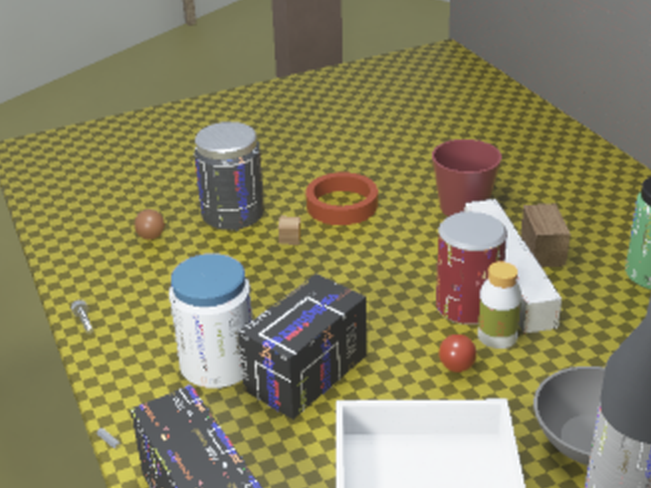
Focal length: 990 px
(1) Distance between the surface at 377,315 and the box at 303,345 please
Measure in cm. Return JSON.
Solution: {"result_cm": 19}
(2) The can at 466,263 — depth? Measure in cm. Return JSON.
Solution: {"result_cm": 107}
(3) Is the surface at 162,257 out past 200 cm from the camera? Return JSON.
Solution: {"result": false}
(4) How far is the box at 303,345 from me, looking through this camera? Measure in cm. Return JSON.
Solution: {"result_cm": 97}
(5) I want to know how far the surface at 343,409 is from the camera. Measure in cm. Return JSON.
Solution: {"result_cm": 96}
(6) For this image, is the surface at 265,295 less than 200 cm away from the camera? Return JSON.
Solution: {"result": true}
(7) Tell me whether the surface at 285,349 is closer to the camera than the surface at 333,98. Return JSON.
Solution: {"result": true}
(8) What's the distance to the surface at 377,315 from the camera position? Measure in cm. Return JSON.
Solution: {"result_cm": 114}
